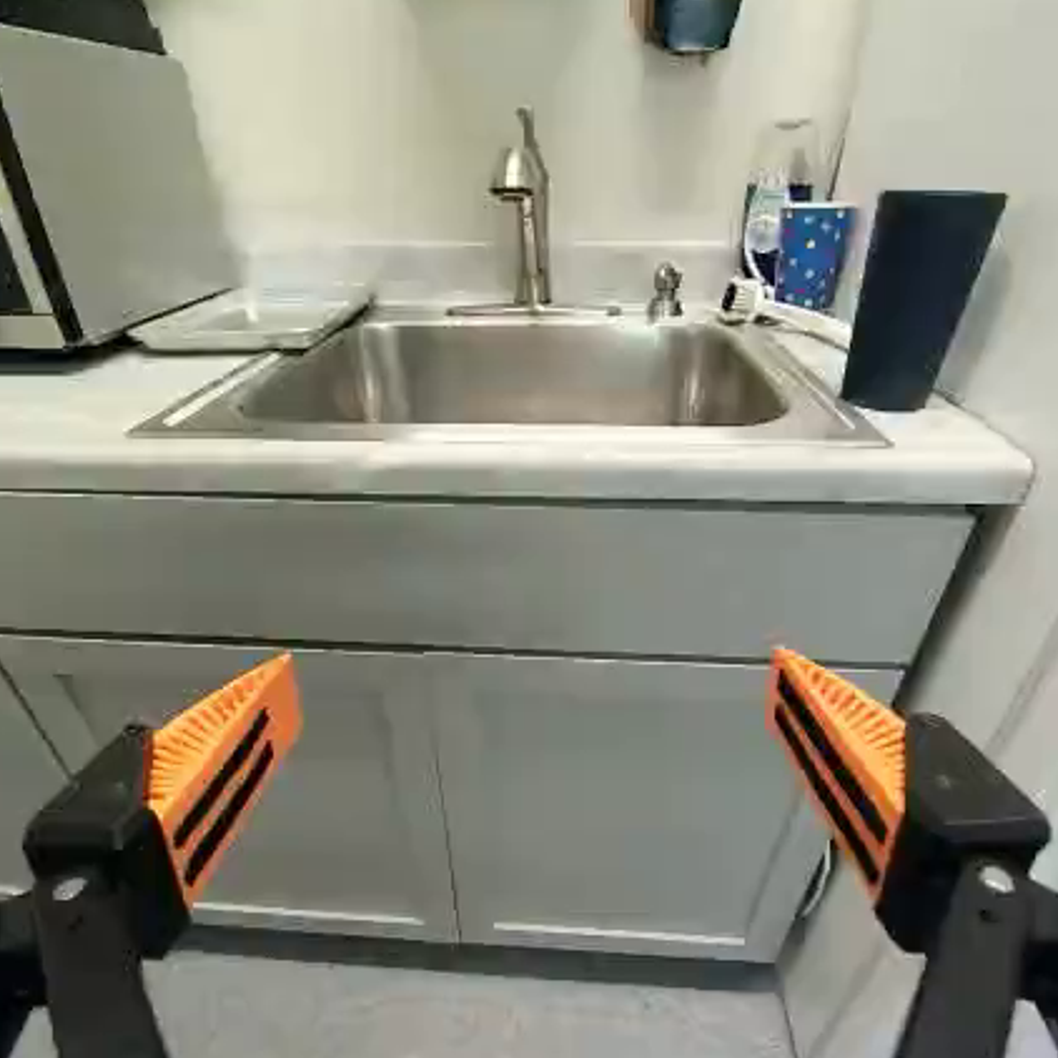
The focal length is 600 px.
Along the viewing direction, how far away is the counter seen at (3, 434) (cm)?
51.9 cm.
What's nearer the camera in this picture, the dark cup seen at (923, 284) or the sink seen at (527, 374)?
The dark cup.
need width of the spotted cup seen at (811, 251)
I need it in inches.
3.2 in.
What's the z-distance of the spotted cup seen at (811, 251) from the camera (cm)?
76.2 cm.
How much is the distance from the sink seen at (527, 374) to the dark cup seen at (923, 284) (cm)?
52.3 cm.
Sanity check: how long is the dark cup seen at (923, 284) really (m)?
0.167 m.
